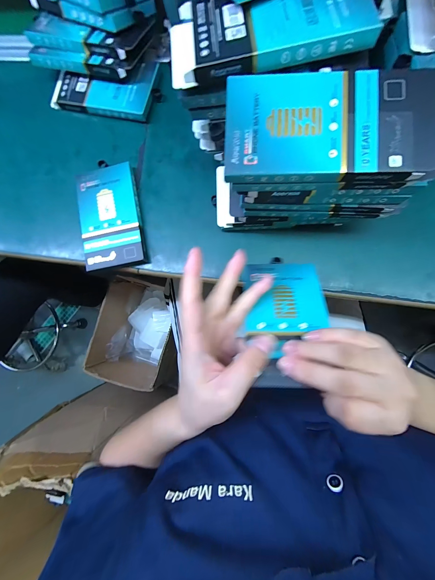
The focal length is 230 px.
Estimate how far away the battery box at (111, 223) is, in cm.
29.8
